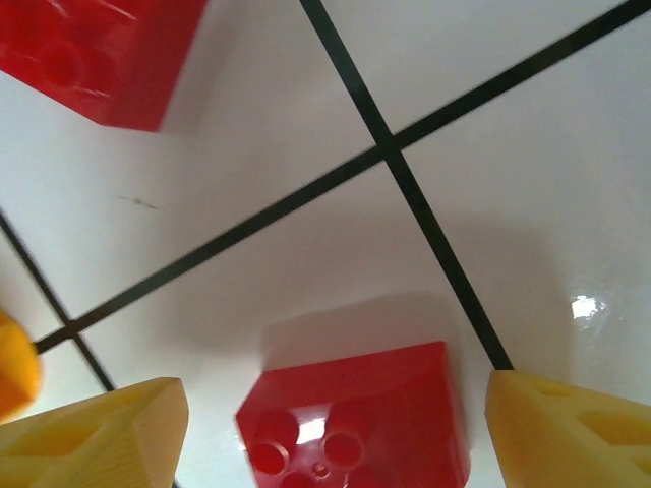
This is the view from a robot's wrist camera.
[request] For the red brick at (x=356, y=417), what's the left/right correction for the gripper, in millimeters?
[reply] Right: 5 millimetres.
